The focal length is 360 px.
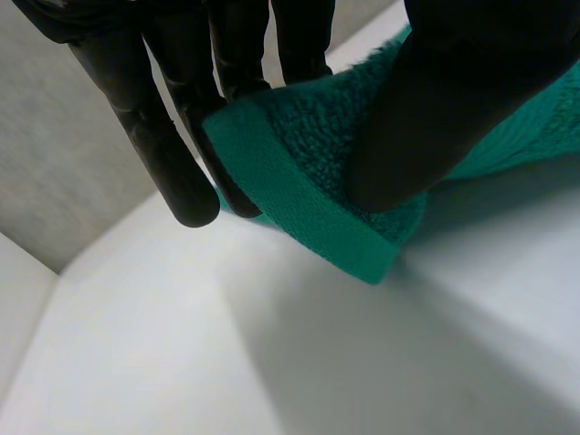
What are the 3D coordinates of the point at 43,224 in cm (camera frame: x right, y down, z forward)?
(-39.3, 1.1, 56.6)

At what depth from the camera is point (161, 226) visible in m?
0.451

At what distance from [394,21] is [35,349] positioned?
65.4 centimetres

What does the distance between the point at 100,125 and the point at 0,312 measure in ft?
0.959

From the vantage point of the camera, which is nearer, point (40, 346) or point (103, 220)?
point (40, 346)

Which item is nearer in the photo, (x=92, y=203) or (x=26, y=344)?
(x=26, y=344)

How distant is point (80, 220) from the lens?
0.585 meters

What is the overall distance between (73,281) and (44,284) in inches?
2.56

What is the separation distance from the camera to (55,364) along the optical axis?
12.67 inches

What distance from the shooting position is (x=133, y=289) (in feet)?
1.151

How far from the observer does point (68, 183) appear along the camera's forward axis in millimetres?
561

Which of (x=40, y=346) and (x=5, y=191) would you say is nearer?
(x=40, y=346)

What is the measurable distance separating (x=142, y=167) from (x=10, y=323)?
28.5 cm

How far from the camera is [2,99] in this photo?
0.500m

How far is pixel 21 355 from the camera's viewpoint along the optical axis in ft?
1.259

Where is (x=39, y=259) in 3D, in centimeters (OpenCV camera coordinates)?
(-40.6, 6.9, 57.7)

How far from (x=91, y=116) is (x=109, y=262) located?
23.8cm

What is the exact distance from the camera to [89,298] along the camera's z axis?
40.4 cm

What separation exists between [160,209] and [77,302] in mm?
159

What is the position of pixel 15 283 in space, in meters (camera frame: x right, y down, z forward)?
(-0.365, 0.088, 0.472)

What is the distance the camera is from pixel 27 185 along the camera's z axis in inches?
21.34
